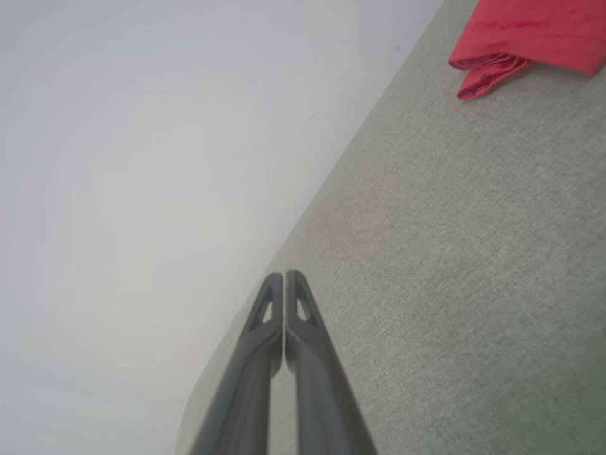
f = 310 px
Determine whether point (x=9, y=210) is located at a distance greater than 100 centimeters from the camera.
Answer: No.
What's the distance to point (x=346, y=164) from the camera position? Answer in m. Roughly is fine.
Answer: Approximately 0.37 meters.
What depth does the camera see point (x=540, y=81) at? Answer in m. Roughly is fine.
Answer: Approximately 0.18 meters.
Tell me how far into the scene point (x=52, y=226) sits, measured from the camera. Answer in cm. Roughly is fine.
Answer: Approximately 52 centimeters.
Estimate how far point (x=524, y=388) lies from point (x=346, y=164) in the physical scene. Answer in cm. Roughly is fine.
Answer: Approximately 28 centimeters.
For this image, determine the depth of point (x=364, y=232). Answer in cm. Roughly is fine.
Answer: Approximately 27 centimeters.
